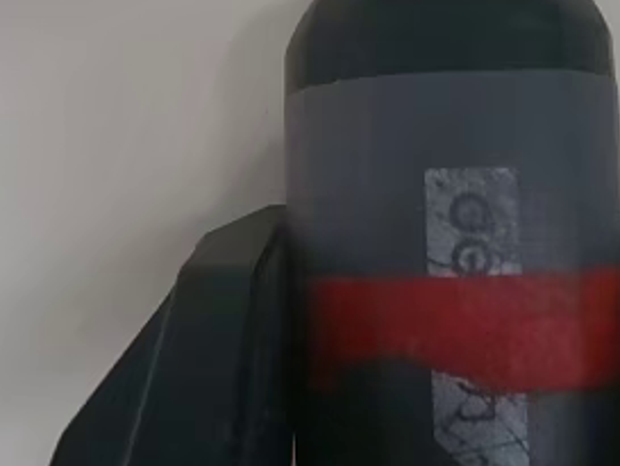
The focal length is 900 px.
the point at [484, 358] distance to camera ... 7.8 cm
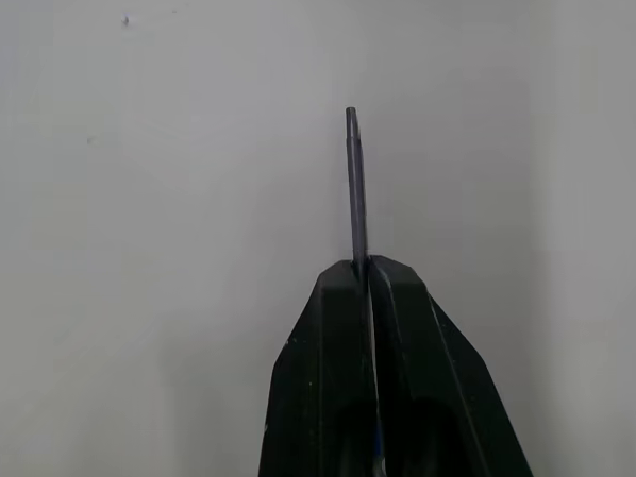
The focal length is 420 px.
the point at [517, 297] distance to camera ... 10.8 cm
